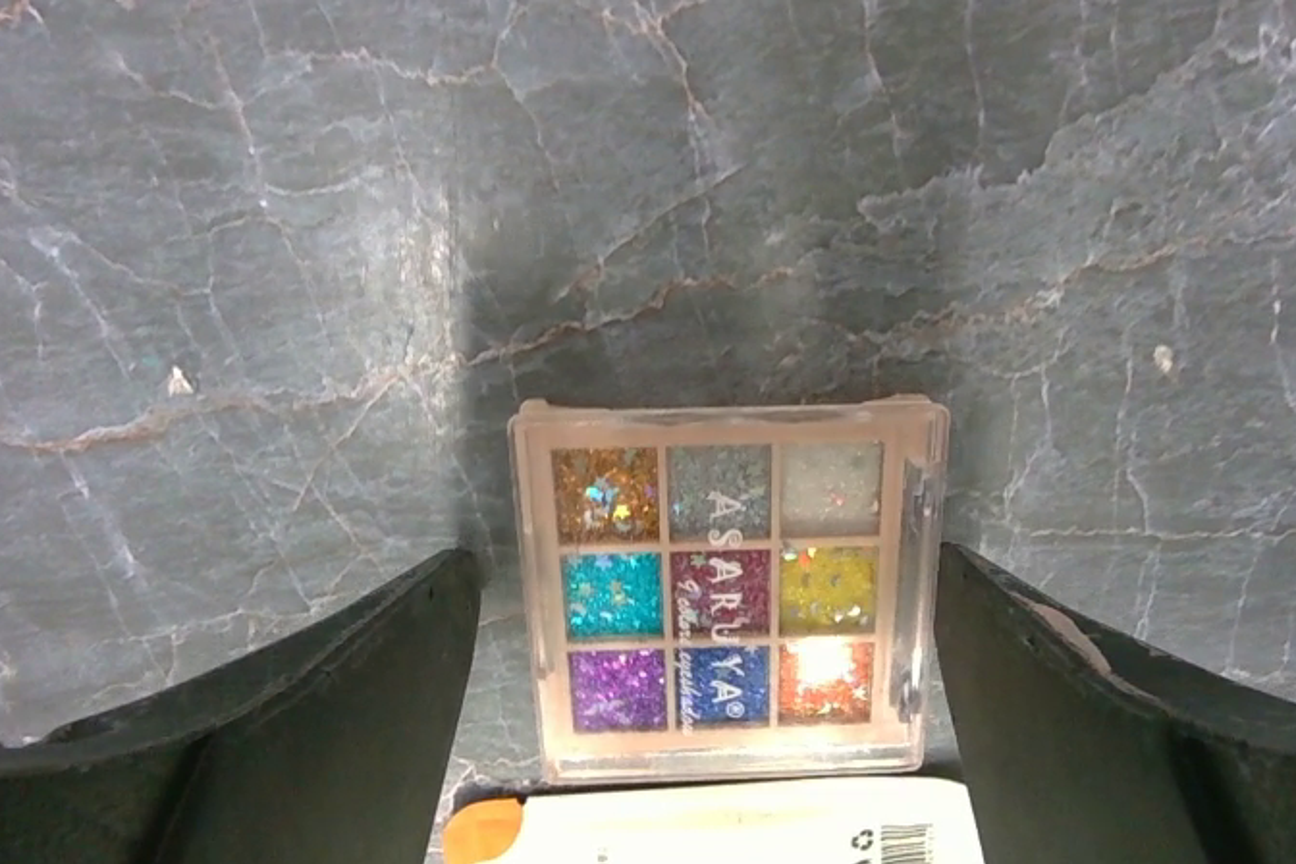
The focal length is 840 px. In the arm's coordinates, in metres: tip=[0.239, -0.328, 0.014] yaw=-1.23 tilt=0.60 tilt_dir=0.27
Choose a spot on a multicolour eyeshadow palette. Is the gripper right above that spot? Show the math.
Multicolour eyeshadow palette: at (728, 589)
Where the gripper would land: (700, 569)
Gap right in the image ≈ 0.004 m
Gap up in the image ≈ 0.003 m
Image right, in the arm's axes = (cos(yaw), sin(yaw)) = (cos(-1.23), sin(-1.23)) = (0.334, -0.942)
Image up, in the arm's axes = (-sin(yaw), cos(yaw)) = (0.942, 0.334)
Move = gap right × image right + gap up × image up = 0.004 × (0.334, -0.942) + 0.003 × (0.942, 0.334) = (0.004, -0.003) m
New position = tip + move = (0.239, -0.328) + (0.004, -0.003) = (0.243, -0.331) m
Distance to move = √(0.004² + (-0.003)²) = 0.005 m
Lined up (within 0.02 m)? 0.005 < 0.02, so yes
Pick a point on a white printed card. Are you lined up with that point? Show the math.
White printed card: at (728, 855)
Where the gripper would land: (700, 569)
Gap right in the image ≈ 0.005 m
Gap up in the image ≈ -0.067 m
Image right, in the arm's axes = (cos(yaw), sin(yaw)) = (cos(-1.23), sin(-1.23)) = (0.334, -0.942)
Image up, in the arm's axes = (-sin(yaw), cos(yaw)) = (0.942, 0.334)
Move = gap right × image right + gap up × image up = 0.005 × (0.334, -0.942) + (-0.067) × (0.942, 0.334) = (-0.061, -0.027) m
New position = tip + move = (0.239, -0.328) + (-0.061, -0.027) = (0.178, -0.355) m
Distance to move = √((-0.061)² + (-0.027)²) = 0.067 m
Lined up (within 0.02 m)? 0.067 ≥ 0.02, so no
